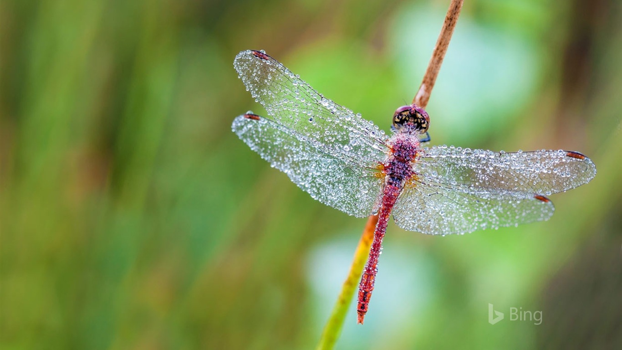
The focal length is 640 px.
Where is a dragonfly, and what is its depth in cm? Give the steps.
Pixel: (393, 164)
Opposite edges: (236, 117), (552, 212)
Span in pixels = √((552 - 236)² + (212 - 117)²) = 330 px
Actual span ≈ 5.5 cm
Distance = focal length · actual span / span in pixels = 640 · 5.5 / 330 = 10.7 cm
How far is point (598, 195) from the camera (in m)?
0.115
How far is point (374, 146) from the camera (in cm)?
11.4
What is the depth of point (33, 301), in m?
0.161
